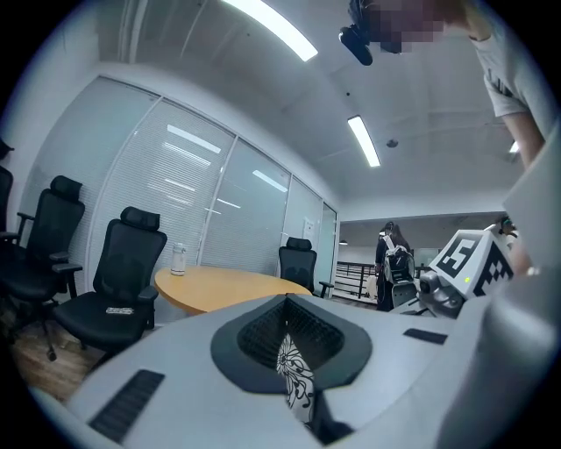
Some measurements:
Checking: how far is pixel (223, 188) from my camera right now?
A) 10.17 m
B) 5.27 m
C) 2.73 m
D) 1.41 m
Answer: D)
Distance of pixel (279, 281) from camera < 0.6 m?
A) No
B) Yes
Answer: A)
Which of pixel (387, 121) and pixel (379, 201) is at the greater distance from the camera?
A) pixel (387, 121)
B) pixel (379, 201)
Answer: B)
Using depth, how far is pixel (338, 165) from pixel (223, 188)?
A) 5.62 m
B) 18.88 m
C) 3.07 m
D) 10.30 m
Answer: C)
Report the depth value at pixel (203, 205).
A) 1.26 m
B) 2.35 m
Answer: A)
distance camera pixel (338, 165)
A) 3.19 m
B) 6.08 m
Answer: A)
